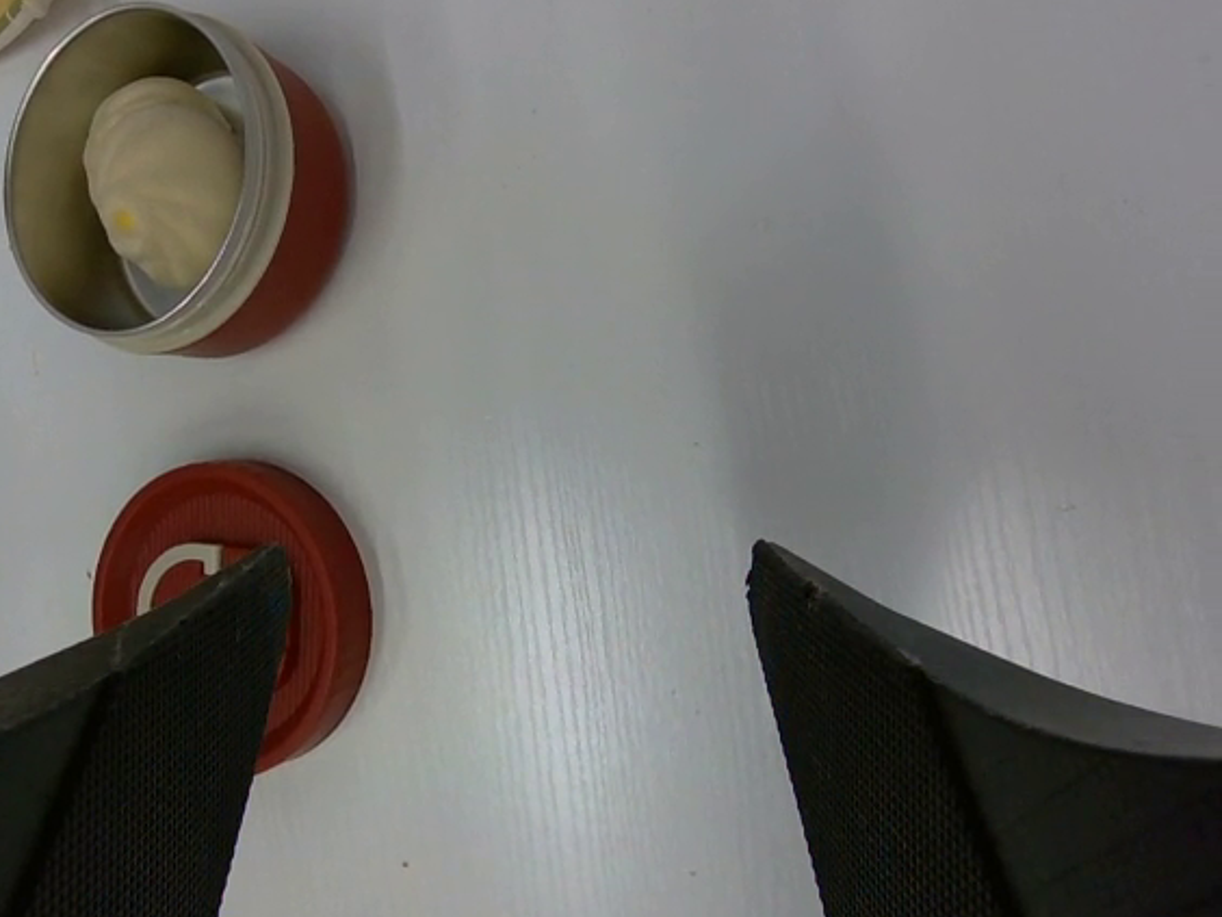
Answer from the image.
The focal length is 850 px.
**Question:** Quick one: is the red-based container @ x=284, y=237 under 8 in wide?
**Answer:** Yes.

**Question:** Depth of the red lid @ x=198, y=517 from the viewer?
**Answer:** 12 in.

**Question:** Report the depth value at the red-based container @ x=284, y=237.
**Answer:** 11 in.

